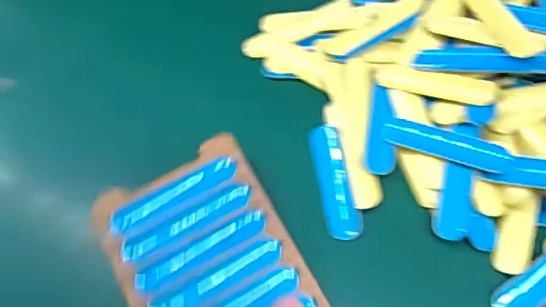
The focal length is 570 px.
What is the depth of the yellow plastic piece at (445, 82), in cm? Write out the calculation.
Opposite edges: (375, 76), (497, 95)
True size: about 6.2 cm
Size in pixels = sqrt((497 - 375)^2 + (95 - 76)^2) = 123 px
Depth = focal length * true size / size in pixels = 570 * 6.2 / 123 = 28.7 cm
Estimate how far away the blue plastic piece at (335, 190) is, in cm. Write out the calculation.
Opposite edges: (317, 126), (350, 241)
True size: about 5.9 cm
Size in pixels = sqrt((350 - 317)^2 + (241 - 126)^2) = 120 px
Depth = focal length * true size / size in pixels = 570 * 5.9 / 120 = 28.0 cm
